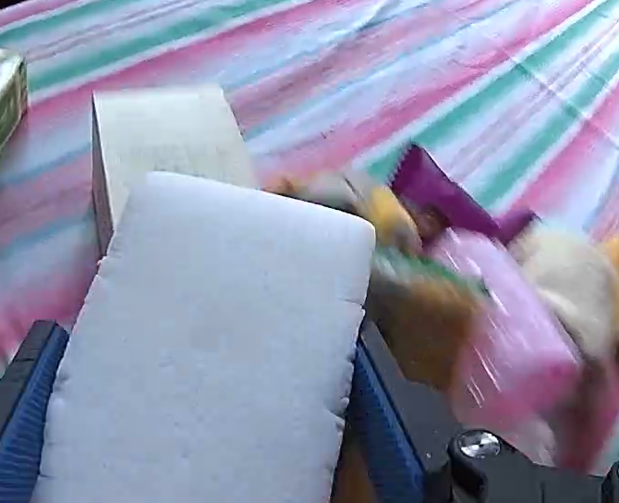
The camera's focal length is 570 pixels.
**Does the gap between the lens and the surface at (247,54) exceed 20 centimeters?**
Yes.

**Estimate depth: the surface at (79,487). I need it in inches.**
Roughly 3.6 inches from the viewpoint.

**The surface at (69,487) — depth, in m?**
The depth is 0.090 meters.

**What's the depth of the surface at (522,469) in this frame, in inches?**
About 3.1 inches.

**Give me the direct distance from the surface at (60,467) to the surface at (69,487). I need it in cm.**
0.4 centimeters or so.

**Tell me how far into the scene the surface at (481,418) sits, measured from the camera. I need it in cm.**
The depth is 16.9 centimeters.

